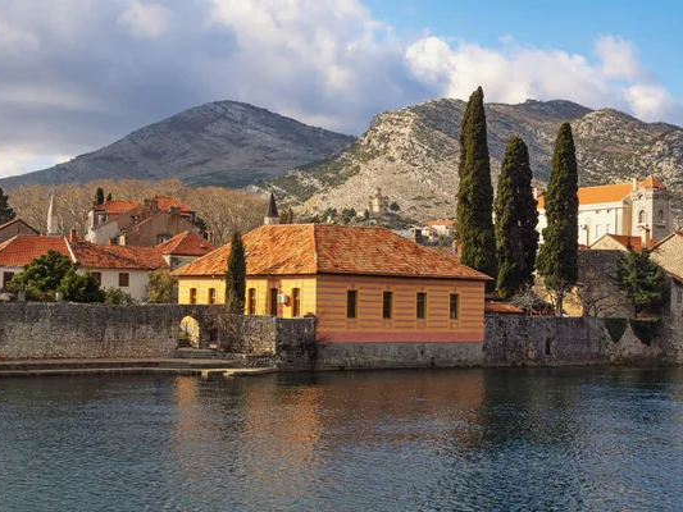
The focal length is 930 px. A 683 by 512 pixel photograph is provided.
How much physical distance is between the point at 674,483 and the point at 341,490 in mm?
8522

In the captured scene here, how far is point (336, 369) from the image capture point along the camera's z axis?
44.4 meters

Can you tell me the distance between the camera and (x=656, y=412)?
34864mm

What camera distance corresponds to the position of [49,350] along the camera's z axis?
40.6m

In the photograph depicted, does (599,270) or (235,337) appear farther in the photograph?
(599,270)

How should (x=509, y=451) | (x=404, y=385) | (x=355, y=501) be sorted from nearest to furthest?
(x=355, y=501) < (x=509, y=451) < (x=404, y=385)

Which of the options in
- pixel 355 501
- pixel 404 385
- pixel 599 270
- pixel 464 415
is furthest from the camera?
pixel 599 270

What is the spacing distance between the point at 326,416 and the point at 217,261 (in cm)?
2288

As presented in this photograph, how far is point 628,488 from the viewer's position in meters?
22.5

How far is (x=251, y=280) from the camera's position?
4873cm

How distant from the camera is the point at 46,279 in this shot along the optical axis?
150 feet

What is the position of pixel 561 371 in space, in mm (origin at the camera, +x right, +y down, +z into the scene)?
(11812, 6215, 49865)

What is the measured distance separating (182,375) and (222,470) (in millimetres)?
17501

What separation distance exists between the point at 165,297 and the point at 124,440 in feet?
110

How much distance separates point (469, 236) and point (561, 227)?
7047 millimetres

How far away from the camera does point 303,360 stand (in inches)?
1721

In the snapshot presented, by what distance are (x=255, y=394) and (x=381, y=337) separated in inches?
483

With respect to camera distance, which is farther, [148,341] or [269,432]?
[148,341]

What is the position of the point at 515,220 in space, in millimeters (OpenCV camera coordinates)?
(11069, -2237, 59122)

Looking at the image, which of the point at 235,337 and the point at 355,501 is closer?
the point at 355,501

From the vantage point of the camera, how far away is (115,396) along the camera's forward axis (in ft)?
109

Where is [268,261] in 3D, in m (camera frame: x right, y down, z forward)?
(-3.78, 0.30, 48.35)

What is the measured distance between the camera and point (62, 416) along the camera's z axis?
29001 millimetres
